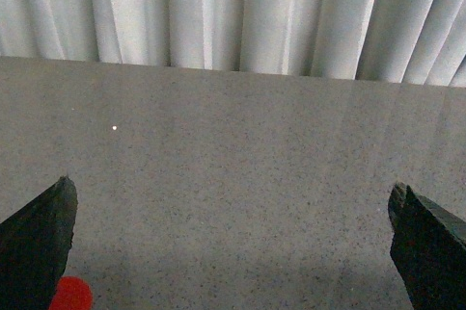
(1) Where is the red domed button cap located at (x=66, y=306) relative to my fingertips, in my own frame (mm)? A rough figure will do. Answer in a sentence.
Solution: 86 mm to the left, 147 mm down and 63 mm forward to get there.
